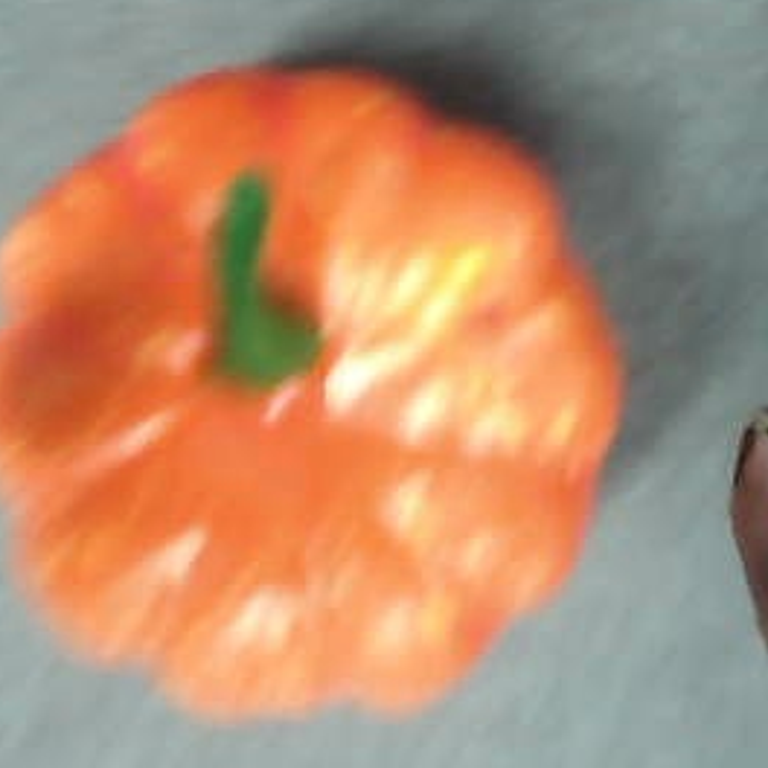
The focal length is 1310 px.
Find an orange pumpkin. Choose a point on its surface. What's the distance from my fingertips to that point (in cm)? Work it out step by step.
Where the fingertips would meet: pixel (280, 461), depth ≈ 13.4 cm
Orange pumpkin: pixel (289, 408), depth ≈ 15.1 cm
Forward = object depth − fingertip depth = 15.1 − 13.4 = 1.7 cm
Right of the fingertips ≈ 0.1 cm
Down from the fingertips ≈ -0.3 cm
Straight-line distance = √(forward² + right² + down²) = √(1.7² + 0.1² + (-0.3)²) = 1.7 cm
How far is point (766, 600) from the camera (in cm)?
12.5
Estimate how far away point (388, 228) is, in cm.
15.2
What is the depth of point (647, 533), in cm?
19.6
